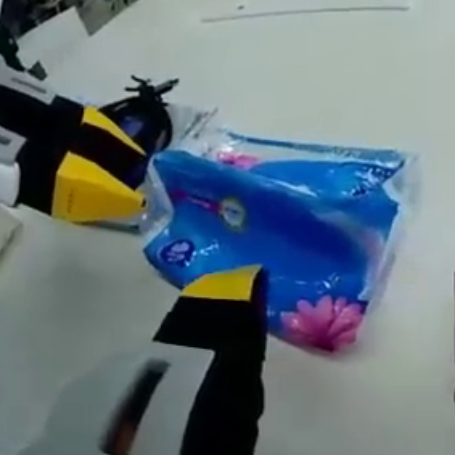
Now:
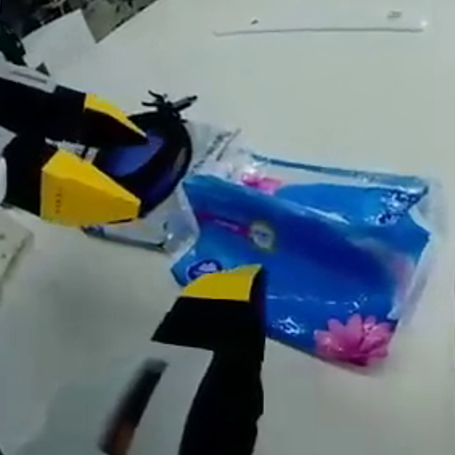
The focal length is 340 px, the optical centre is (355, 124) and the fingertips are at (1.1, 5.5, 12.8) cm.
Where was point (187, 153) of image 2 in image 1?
[167, 135]
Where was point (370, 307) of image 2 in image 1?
[341, 288]
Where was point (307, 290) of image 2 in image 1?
[277, 269]
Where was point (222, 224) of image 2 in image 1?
[194, 201]
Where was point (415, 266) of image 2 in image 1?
[385, 240]
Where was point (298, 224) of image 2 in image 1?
[267, 199]
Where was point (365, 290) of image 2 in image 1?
[336, 269]
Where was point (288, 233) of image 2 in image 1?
[258, 210]
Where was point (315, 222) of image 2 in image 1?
[284, 196]
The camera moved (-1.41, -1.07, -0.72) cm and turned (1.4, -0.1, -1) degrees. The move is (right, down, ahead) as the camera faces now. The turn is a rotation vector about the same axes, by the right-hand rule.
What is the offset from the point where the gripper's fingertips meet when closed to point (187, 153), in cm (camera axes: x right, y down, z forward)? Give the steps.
In image 1: (167, 135)
Lens distortion: too large to triangulate
Depth by eye: about 24.3 cm
Right of the camera: about -13.2 cm
Down from the camera: about 2.3 cm
Offset = (right, down, depth) - fingertips = (-13.2, 2.3, 24.3) - (1.1, 5.5, 12.8) = (-14.3, -3.2, 11.5) cm
If I closed now, would that point be between the fingertips? no
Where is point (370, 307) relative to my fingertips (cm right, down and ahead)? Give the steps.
In image 1: (341, 288)
Lens distortion: too large to triangulate
Depth by eye: about 14.0 cm
Right of the camera: about 0.7 cm
Down from the camera: about 8.4 cm
Offset = (right, down, depth) - fingertips = (0.7, 8.4, 14.0) - (1.1, 5.5, 12.8) = (-0.4, 2.9, 1.2) cm
If I closed now, would that point be between the fingertips? no
